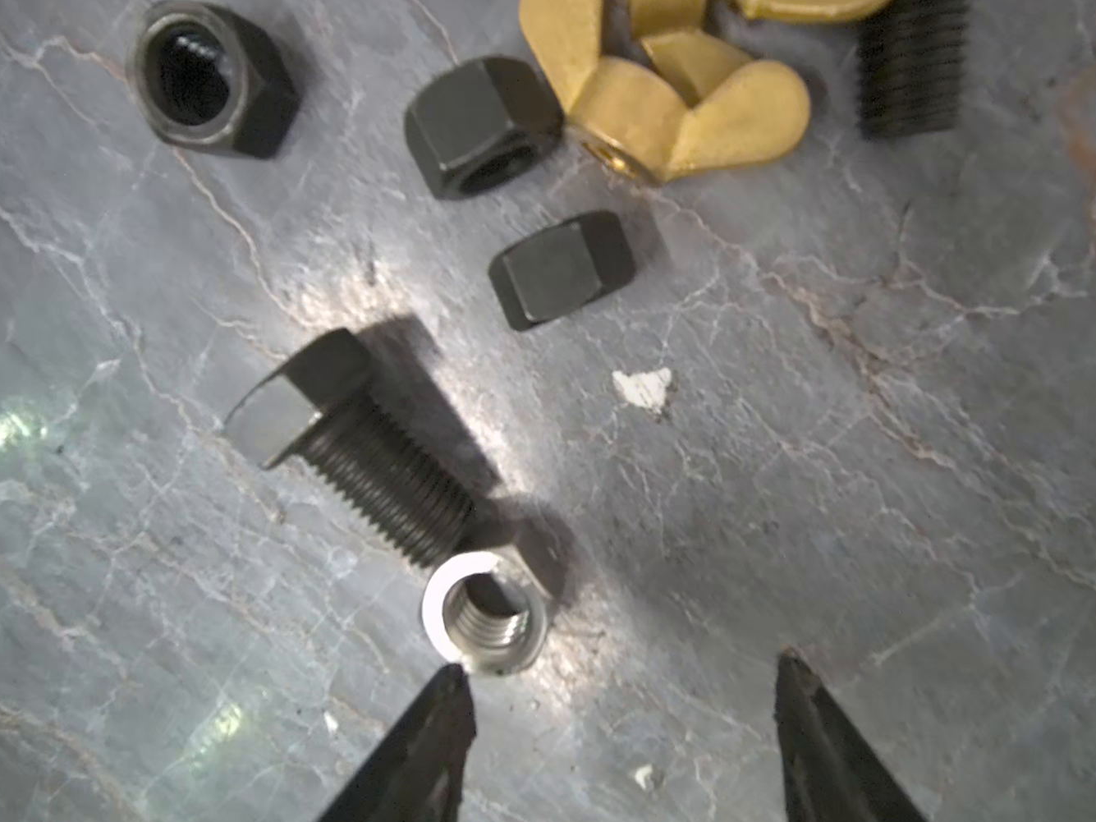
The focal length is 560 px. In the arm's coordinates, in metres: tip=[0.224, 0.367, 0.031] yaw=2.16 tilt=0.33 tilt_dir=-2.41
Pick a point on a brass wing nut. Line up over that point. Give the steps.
Brass wing nut: pixel (658, 141)
Going straight down, the gripper lands at: (636, 636)
Gap right in the picture ~ 0.003 m
Gap up in the picture ~ 0.086 m
Picture right, in the arm's axes = (cos(yaw), sin(yaw)) = (cos(2.16), sin(2.16)) = (-0.556, 0.831)
Picture up, in the arm's axes = (-sin(yaw), cos(yaw)) = (-0.831, -0.556)
Move = gap right * picture right + gap up * picture up = 0.003 * (-0.556, 0.831) + 0.086 * (-0.831, -0.556) = (-0.073, -0.045) m
Target = tip + move = (0.224, 0.367) + (-0.073, -0.045) = (0.151, 0.322) m
Length of the move = sqrt((-0.073)**2 + (-0.045)**2) = 0.086 m
Lined up before the move (within 0.02 m)? 0.086 >= 0.02, so no
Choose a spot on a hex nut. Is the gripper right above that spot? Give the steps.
Hex nut: pixel (209, 76)
Going straight down, the gripper lands at: (636, 636)
Gap right in the picture ~ -0.077 m
Gap up in the picture ~ 0.101 m
Picture right, in the arm's axes = (cos(yaw), sin(yaw)) = (cos(2.16), sin(2.16)) = (-0.556, 0.831)
Picture up, in the arm's axes = (-sin(yaw), cos(yaw)) = (-0.831, -0.556)
Move = gap right * picture right + gap up * picture up = -0.077 * (-0.556, 0.831) + 0.101 * (-0.831, -0.556) = (-0.041, -0.120) m
Target = tip + move = (0.224, 0.367) + (-0.041, -0.120) = (0.183, 0.247) m
Length of the move = sqrt((-0.041)**2 + (-0.120)**2) = 0.127 m
Lined up (within 0.02 m)? 0.127 >= 0.02, so no
